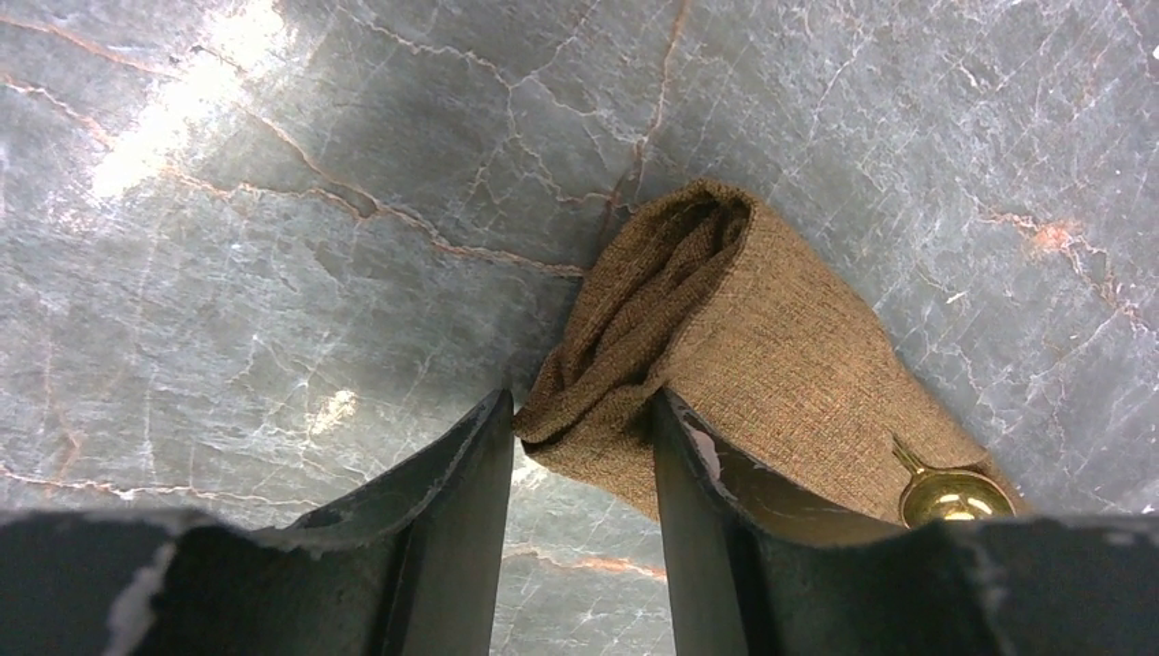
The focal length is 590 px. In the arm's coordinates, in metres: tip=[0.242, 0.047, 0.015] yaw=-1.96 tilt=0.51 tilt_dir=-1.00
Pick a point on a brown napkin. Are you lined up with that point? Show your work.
Brown napkin: at (714, 315)
Where the gripper would land: (581, 403)
Gap right in the picture ≈ 0.027 m
Gap up in the picture ≈ 0.026 m
Picture right, in the arm's axes = (cos(yaw), sin(yaw)) = (cos(-1.96), sin(-1.96)) = (-0.379, -0.925)
Picture up, in the arm's axes = (-sin(yaw), cos(yaw)) = (0.925, -0.379)
Move = gap right × picture right + gap up × picture up = 0.027 × (-0.379, -0.925) + 0.026 × (0.925, -0.379) = (0.014, -0.035) m
Target = tip + move = (0.242, 0.047) + (0.014, -0.035) = (0.256, 0.012) m
Distance to move = √(0.014² + (-0.035)²) = 0.038 m
Lined up (within 0.02 m)? 0.038 ≥ 0.02, so no
